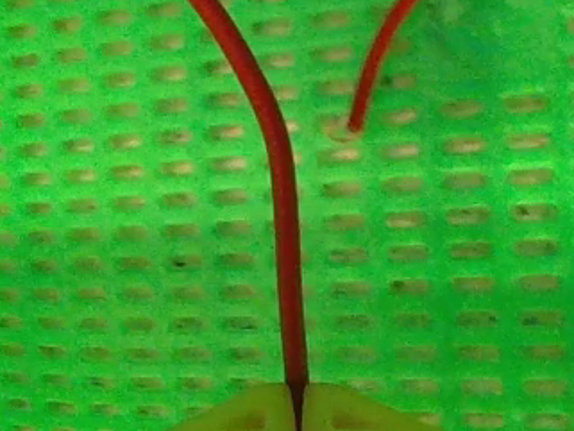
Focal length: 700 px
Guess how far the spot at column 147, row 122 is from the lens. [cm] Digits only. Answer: 14.6
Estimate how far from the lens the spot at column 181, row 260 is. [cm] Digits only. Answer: 14.8
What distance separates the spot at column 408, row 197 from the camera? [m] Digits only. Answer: 0.133
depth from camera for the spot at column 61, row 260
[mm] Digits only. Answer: 157
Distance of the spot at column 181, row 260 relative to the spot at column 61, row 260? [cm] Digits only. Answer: 2.9
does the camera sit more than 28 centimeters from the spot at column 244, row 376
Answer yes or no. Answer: no
